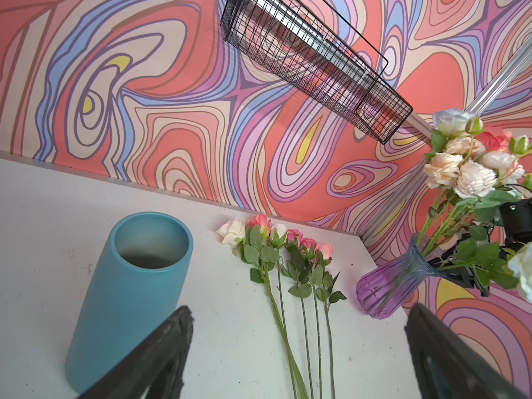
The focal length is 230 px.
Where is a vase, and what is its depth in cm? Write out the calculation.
Location: (386, 287)
Edge pixels: (361, 306), (425, 257)
Size in the image = √((425 - 361)² + (306 - 257)²) = 81 px
True size ≈ 20.1 cm
Depth = focal length · true size / size in the image = 230 · 20.1 / 81 = 57.1 cm
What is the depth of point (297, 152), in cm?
67.7
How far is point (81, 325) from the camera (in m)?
0.24
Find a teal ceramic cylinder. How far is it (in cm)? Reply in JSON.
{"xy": [137, 280], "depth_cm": 19.7}
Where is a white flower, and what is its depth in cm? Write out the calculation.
Location: (476, 180)
Edge pixels: (472, 196), (480, 165)
Size in the image = √((480 - 472)² + (196 - 165)²) = 32 px
True size ≈ 5.5 cm
Depth = focal length · true size / size in the image = 230 · 5.5 / 32 = 39.5 cm
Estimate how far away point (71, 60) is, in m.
0.41
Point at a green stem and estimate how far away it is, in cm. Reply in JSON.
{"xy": [301, 298], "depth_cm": 54.6}
